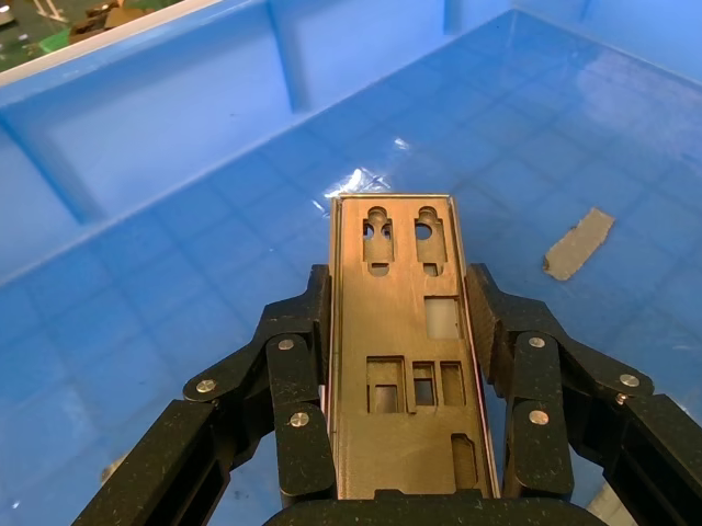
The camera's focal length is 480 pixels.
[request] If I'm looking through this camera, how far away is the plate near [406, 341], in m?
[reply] Somewhere near 0.151 m.
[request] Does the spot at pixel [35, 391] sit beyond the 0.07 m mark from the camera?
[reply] yes
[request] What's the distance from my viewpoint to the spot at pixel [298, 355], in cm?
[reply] Approximately 11.3 cm.
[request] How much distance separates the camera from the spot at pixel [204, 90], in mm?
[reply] The depth is 227 mm.
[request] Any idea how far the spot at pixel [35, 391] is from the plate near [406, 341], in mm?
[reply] Estimated: 144 mm.
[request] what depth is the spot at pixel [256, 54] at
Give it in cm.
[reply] Approximately 23.4 cm.
